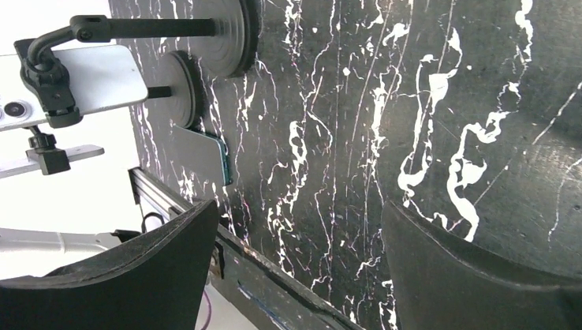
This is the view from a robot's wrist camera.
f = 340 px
Estimate the distance between the camera and the point at (380, 189). I need it in m. Reply in plain English.
The depth is 0.285 metres.
Estimate the distance between the camera and the point at (129, 25). I need it in m. Reply in plain English.
The depth is 0.316 metres.
Estimate the distance between the camera and the point at (222, 181). I need it in m. Reply in plain English.
The depth is 0.487 metres.
Estimate the distance between the camera and the point at (189, 119). I need it in m. Reply in plain English.
The depth is 0.498 metres.
Estimate the distance between the camera and the point at (330, 228). I need it in m. Reply in plain English.
The depth is 0.347 metres.
Estimate the distance between the camera and the point at (439, 65). I need it in m. Reply in plain English.
The depth is 0.220 metres.
Does the point at (576, 53) sit beyond the 0.3 metres mark from the camera? Return a boolean.
false
